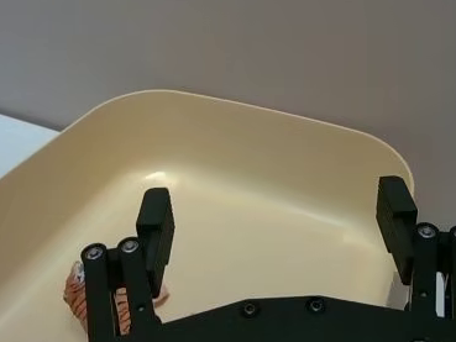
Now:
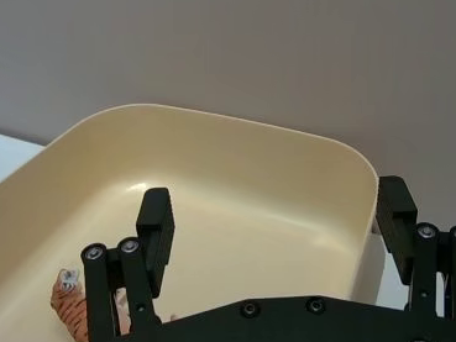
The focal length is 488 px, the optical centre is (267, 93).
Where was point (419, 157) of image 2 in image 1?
[453, 153]
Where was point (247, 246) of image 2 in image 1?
[267, 241]
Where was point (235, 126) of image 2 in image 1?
[256, 115]
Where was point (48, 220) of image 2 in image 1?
[61, 209]
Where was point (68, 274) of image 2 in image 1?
[81, 267]
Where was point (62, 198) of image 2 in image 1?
[75, 186]
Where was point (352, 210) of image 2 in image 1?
hidden
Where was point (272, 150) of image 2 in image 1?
[295, 141]
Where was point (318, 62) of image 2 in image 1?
[348, 49]
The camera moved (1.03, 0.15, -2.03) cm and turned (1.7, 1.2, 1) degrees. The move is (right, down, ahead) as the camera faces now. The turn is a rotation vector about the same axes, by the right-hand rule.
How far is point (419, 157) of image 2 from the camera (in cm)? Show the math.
Match in image 1: (453, 153)
Lens distortion: small
Corrected for the turn = (453, 153) rotated by (-1.7, -1.2, -1) degrees = (443, 164)
Disparity in x = 443 - 419 = 24 px
Pixels from centre = 443 - 267 = 176 px
Depth = (focal length · move right - pixels from centre · move ahead) / disparity = (488 · 1.03 - 176 · (-2.03)) / 24 = (502.64 - (-357.28)) / 24 = 859.92 / 24 = 35.8 cm
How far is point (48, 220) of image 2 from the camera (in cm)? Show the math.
Match in image 1: (61, 209)
Lens distortion: small
Corrected for the turn = (61, 209) rotated by (-1.7, -1.2, -1) degrees = (49, 229)
Disparity in y = 229 - 220 = 9 px, too small to triangulate
Depth by eye ≈ 37.7 cm
